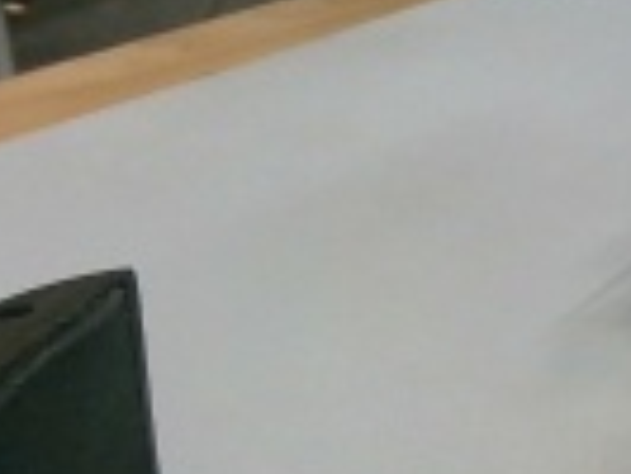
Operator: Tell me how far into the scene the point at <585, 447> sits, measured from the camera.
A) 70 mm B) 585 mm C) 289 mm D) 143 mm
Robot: C)
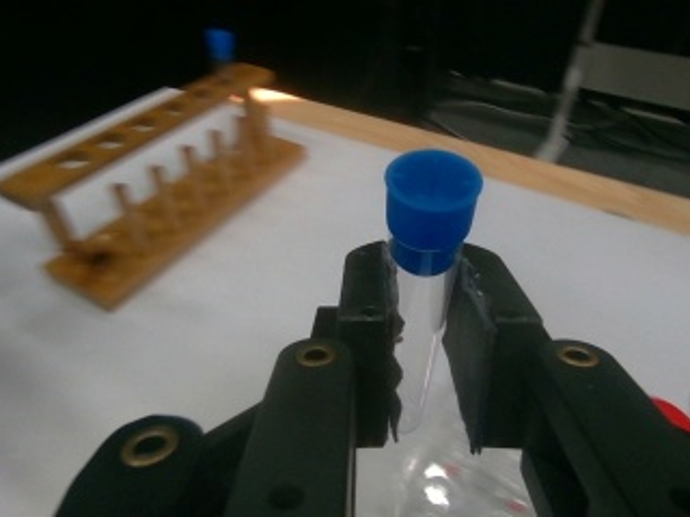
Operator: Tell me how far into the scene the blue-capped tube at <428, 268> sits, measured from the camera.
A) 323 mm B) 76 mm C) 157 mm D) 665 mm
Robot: B)
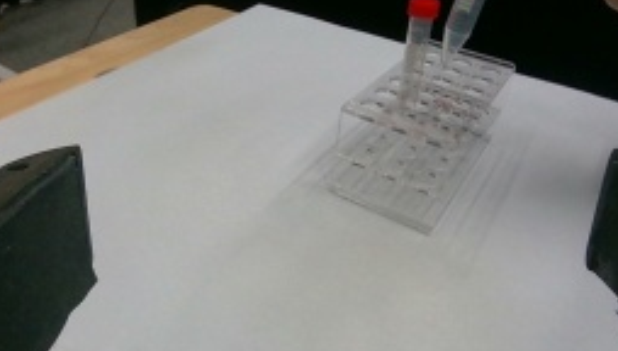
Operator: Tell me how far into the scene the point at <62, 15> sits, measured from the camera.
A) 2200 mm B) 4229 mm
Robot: A)
